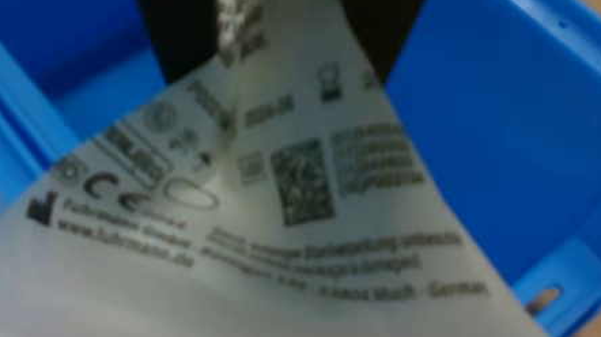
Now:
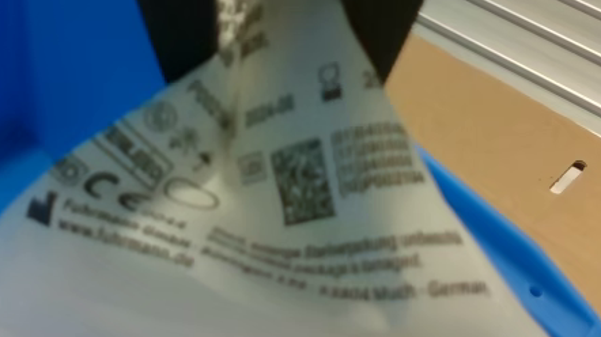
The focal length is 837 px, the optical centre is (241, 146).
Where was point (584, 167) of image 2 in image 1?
out of view
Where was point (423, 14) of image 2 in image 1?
out of view
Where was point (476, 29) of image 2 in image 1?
out of view
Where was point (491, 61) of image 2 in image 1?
out of view
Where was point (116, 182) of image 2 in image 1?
moved
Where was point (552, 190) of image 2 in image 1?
out of view
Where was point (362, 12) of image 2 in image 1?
on the gripper
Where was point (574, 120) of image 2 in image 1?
out of view
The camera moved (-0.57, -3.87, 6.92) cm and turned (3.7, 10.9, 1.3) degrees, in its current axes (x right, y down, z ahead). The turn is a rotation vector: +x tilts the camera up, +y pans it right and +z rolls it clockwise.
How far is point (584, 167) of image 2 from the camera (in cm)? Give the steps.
Match in image 1: out of view, so can't triangulate
Depth ≈ 39.0 cm
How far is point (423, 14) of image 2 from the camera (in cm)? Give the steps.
Match in image 1: out of view, so can't triangulate
Depth ≈ 47.0 cm
